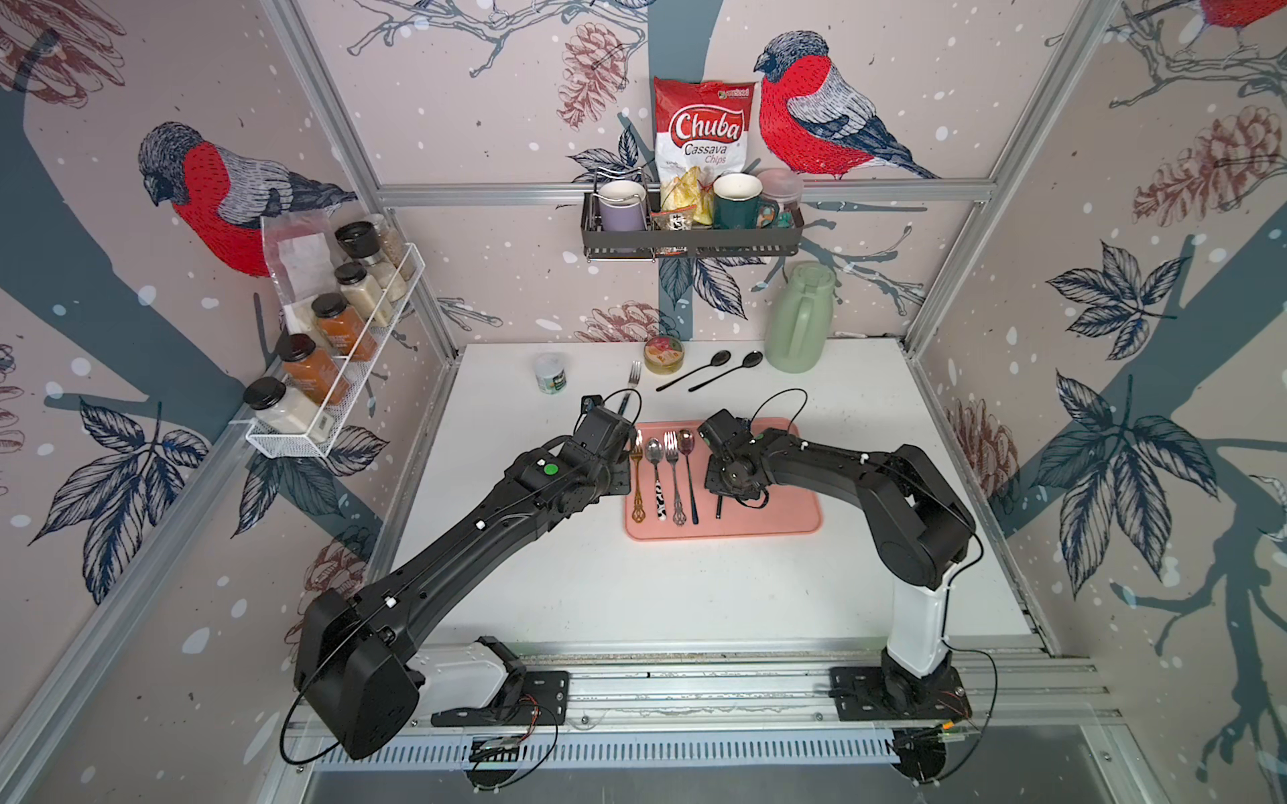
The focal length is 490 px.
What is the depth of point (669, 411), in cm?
114.3
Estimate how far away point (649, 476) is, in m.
0.994
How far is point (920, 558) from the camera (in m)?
0.501
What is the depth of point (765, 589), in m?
0.854
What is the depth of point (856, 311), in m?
1.248
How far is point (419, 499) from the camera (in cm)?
97.3
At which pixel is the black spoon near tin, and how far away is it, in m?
(722, 356), 1.203 m
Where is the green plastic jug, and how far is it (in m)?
(795, 334), 1.031 m
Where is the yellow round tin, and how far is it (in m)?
(663, 355), 1.170 m
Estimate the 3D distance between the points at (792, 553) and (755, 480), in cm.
25.4
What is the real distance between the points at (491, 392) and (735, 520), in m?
0.632
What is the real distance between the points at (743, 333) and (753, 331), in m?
0.030
